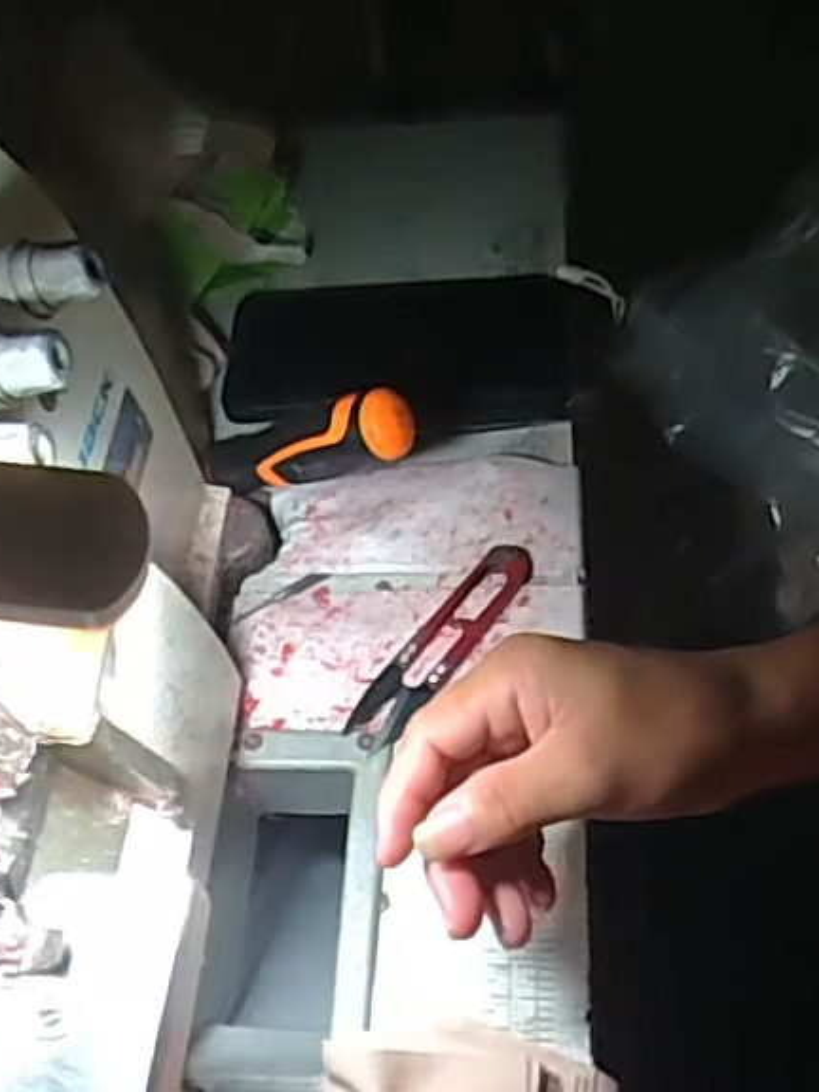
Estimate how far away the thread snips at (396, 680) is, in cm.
43.8
